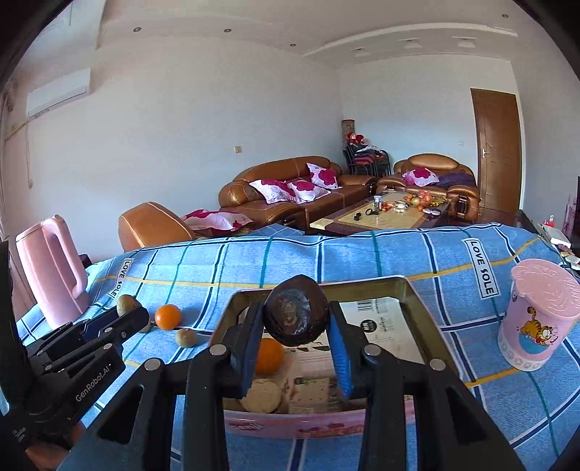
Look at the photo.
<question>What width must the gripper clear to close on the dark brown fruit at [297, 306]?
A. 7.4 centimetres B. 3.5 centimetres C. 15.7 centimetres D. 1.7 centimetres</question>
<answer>B. 3.5 centimetres</answer>
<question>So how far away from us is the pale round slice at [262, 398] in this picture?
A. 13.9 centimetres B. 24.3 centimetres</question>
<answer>A. 13.9 centimetres</answer>
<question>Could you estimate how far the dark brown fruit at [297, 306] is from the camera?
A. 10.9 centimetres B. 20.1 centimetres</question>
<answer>A. 10.9 centimetres</answer>
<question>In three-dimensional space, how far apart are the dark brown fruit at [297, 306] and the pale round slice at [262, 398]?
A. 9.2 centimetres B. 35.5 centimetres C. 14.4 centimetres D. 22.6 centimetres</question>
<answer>A. 9.2 centimetres</answer>
